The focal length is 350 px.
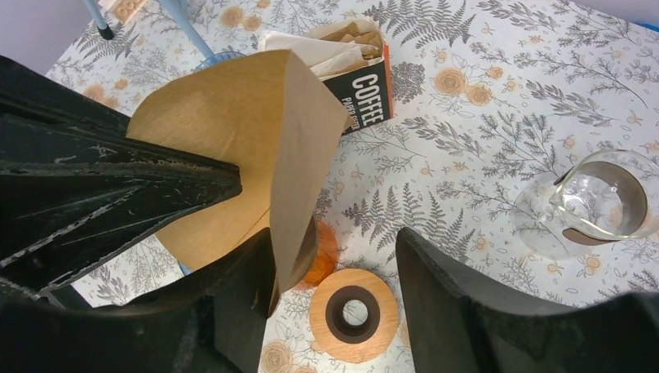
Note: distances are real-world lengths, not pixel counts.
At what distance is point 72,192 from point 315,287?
0.342 metres

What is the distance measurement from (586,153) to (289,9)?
1.505 feet

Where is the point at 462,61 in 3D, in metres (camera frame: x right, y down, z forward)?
(0.179, -0.168, 0.470)

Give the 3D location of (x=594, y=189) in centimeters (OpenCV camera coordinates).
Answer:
(23.3, 0.3, 30.2)

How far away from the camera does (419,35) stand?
1.621ft

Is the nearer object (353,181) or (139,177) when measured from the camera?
(139,177)

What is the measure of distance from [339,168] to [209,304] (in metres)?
0.394

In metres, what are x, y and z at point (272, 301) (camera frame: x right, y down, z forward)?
(-0.022, 0.045, 0.137)

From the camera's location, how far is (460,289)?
80 millimetres

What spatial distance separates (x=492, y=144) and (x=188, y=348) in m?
0.440

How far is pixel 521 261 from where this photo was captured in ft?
1.280

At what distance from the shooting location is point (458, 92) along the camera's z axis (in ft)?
1.507

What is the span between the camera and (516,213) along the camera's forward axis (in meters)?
0.405

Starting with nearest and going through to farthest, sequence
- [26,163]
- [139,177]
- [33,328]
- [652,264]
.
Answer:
[33,328], [26,163], [139,177], [652,264]

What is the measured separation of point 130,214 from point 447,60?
45.3cm

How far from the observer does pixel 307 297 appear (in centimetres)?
42.8

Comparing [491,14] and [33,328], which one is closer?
[33,328]

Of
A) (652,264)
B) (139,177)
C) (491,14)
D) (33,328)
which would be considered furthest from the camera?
(491,14)

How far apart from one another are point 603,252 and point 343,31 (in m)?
0.369

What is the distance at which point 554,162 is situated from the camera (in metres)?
0.411

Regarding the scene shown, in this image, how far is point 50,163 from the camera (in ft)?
0.329

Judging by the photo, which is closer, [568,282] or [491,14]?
[568,282]

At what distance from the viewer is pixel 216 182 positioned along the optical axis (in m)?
0.136
